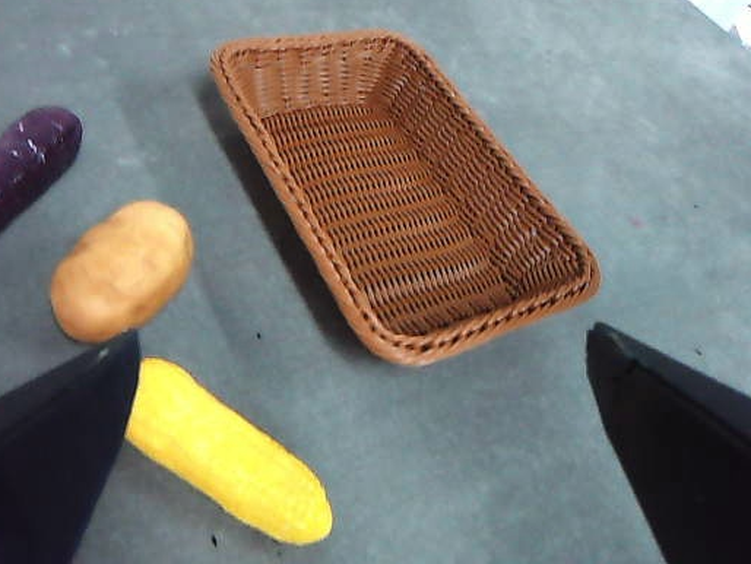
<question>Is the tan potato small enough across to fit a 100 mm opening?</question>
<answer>Yes.</answer>
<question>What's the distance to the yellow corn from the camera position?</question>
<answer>~331 mm.</answer>
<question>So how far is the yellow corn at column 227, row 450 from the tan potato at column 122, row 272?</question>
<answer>~112 mm.</answer>
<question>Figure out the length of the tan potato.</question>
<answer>~91 mm.</answer>
